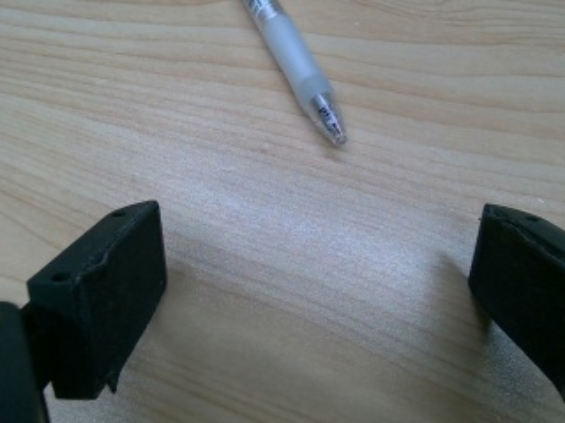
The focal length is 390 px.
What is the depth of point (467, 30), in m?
0.15
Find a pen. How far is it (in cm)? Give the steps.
Pixel: (301, 66)
Opposite edges: (285, 77), (314, 60)
Size in pixels = √((314 - 285)² + (77 - 60)²) = 34 px
Actual size ≈ 1.1 cm
Depth = focal length · actual size / size in pixels = 390 · 1.1 / 34 = 12.6 cm
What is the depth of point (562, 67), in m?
0.14
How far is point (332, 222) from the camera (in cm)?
11.0
